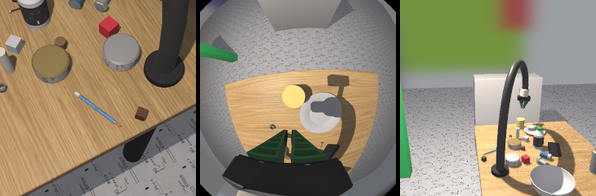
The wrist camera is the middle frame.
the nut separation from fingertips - 214 mm
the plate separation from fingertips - 187 mm
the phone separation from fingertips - 321 mm
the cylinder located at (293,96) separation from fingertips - 104 mm
